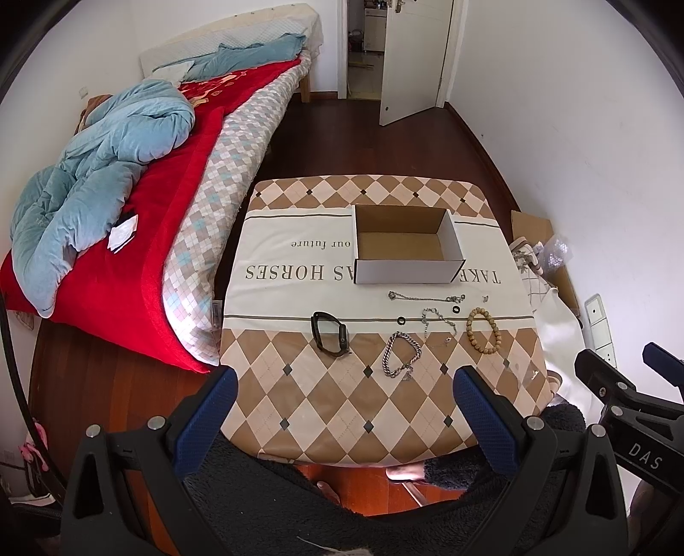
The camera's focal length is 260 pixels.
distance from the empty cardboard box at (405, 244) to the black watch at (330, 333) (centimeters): 22.5
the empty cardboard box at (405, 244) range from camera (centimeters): 49.0
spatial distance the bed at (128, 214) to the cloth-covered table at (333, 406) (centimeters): 66.0
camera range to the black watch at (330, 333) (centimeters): 40.6
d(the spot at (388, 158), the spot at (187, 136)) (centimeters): 110.3
